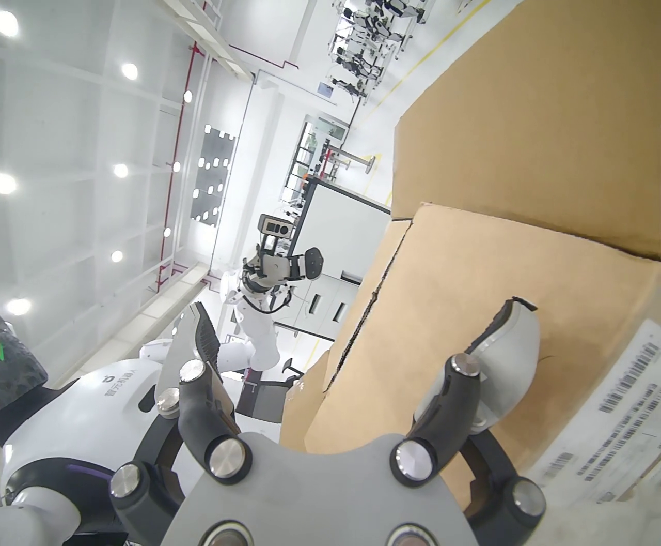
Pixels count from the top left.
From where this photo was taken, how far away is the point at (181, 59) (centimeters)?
It's about 450.3 centimeters away.
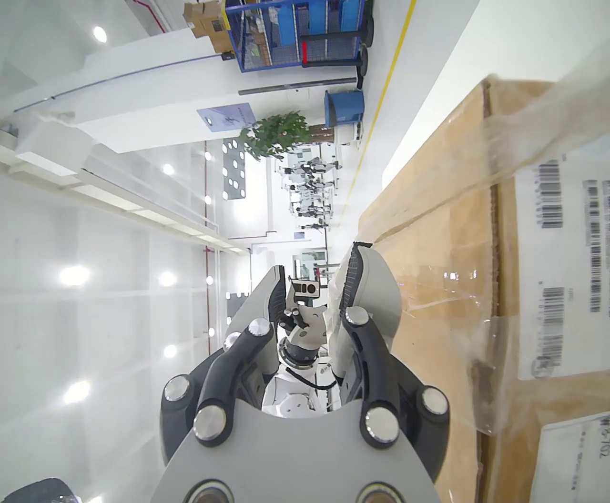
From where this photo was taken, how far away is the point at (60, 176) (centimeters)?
It's about 310.4 centimeters away.
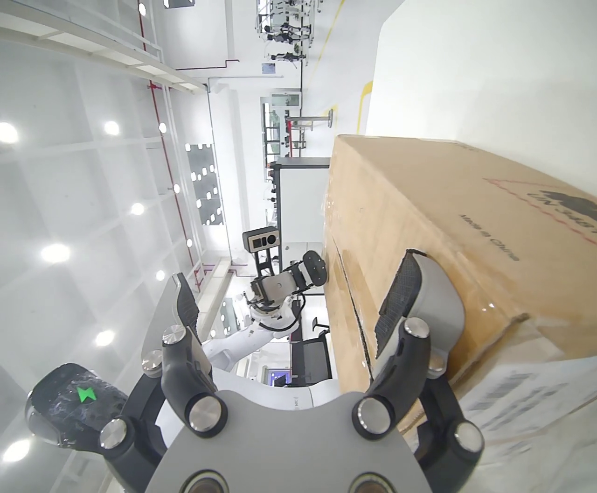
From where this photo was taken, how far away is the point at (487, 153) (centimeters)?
It's about 24.7 centimeters away.
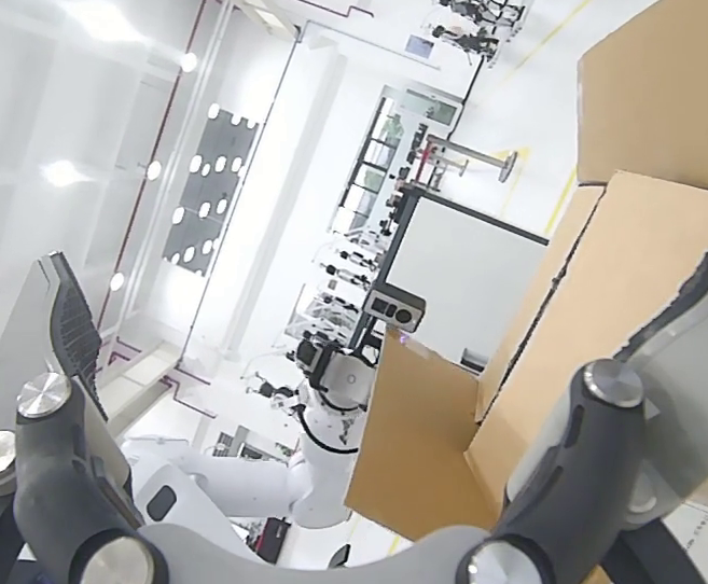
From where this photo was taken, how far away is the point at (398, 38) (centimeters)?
It's about 547.3 centimeters away.
